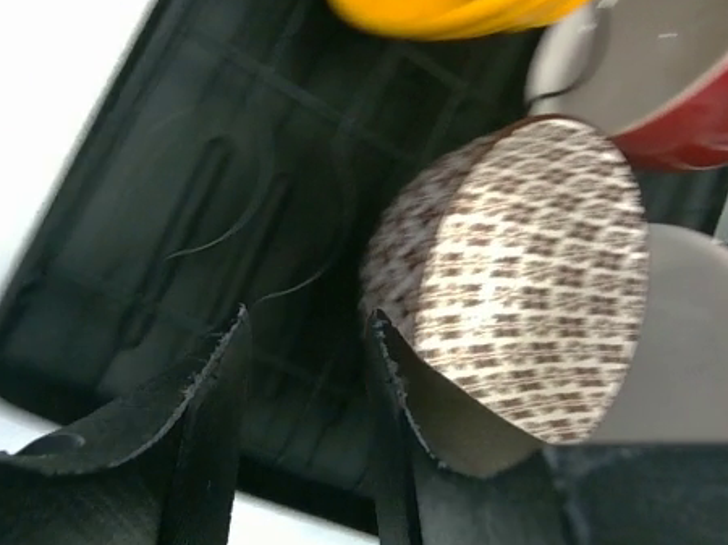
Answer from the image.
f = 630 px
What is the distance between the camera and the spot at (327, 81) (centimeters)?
26.1 cm.
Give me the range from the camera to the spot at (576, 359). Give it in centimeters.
23.9 cm.
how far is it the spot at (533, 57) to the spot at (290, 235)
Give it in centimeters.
14.8 cm.
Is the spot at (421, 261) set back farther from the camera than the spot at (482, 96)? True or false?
False.
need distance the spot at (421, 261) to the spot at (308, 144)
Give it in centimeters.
11.1 cm.
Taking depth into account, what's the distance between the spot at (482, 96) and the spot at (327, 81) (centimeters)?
7.8 cm.
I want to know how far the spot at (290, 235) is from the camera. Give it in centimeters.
26.0 cm.
